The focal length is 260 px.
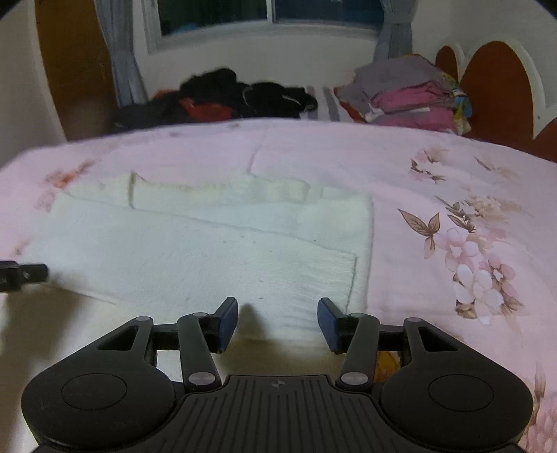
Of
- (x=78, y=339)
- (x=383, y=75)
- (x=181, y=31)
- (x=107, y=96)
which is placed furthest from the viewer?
(x=107, y=96)

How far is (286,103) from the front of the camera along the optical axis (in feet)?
3.38

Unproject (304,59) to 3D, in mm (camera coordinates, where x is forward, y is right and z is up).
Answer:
(1426, 190, 1213)

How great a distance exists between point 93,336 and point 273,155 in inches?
11.01

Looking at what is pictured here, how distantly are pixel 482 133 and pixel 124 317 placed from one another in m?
1.48

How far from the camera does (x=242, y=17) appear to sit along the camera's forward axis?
1255 mm

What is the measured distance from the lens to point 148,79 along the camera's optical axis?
1513 millimetres

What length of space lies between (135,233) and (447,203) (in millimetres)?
343

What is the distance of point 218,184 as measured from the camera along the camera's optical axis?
279 mm

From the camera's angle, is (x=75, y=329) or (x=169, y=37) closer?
(x=75, y=329)

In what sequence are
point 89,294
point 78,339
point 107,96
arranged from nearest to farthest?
point 78,339
point 89,294
point 107,96

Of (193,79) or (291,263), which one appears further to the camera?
(193,79)

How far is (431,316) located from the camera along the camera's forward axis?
0.17 meters

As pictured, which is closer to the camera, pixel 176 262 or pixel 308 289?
pixel 308 289

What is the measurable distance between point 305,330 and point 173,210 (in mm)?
177

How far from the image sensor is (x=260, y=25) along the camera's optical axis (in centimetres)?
128.6

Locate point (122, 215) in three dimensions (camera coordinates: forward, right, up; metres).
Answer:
(0.251, -0.171, 0.028)

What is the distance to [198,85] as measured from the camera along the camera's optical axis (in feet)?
3.83

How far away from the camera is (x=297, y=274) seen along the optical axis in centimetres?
19.3

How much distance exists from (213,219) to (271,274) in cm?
8.4

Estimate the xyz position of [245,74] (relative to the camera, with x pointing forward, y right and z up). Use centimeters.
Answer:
(152.2, -20.8, 114.1)

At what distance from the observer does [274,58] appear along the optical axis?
143.6 centimetres

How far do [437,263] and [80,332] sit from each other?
0.32 metres
